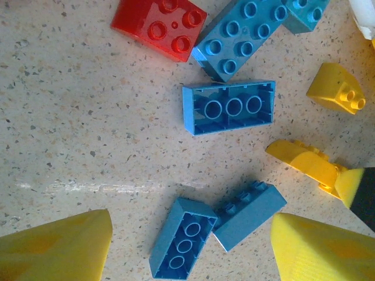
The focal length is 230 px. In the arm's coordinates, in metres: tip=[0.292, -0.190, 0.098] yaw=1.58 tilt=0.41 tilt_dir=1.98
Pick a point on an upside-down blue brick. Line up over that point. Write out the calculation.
Upside-down blue brick: at (182, 239)
Spot straight below the gripper: (147, 153)
Error right in the picture: about 0.018 m
Error up in the picture: about -0.067 m
Picture right, in the arm's axes = (cos(yaw), sin(yaw)) = (cos(1.58), sin(1.58)) = (-0.009, 1.000)
Picture up, in the arm's axes = (-sin(yaw), cos(yaw)) = (-1.000, -0.009)
Move = error right * picture right + error up * picture up = 0.018 * (-0.009, 1.000) + (-0.067) * (-1.000, -0.009) = (0.067, 0.019) m
Goal = tip + move = (0.292, -0.190) + (0.067, 0.019) = (0.359, -0.171) m
Distance to move = sqrt(0.067^2 + 0.019^2) = 0.070 m
Lined up to begin with (within 0.02 m)? 0.070 >= 0.02, so no
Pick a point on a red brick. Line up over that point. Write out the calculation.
Red brick: at (159, 26)
Spot straight below the gripper: (147, 153)
Error right in the picture: about 0.007 m
Error up in the picture: about 0.083 m
Picture right, in the arm's axes = (cos(yaw), sin(yaw)) = (cos(1.58), sin(1.58)) = (-0.009, 1.000)
Picture up, in the arm's axes = (-sin(yaw), cos(yaw)) = (-1.000, -0.009)
Move = error right * picture right + error up * picture up = 0.007 * (-0.009, 1.000) + 0.083 * (-1.000, -0.009) = (-0.083, 0.006) m
Goal = tip + move = (0.292, -0.190) + (-0.083, 0.006) = (0.209, -0.184) m
Distance to move = sqrt((-0.083)^2 + 0.006^2) = 0.083 m
Lined up to begin with (within 0.02 m)? 0.083 >= 0.02, so no
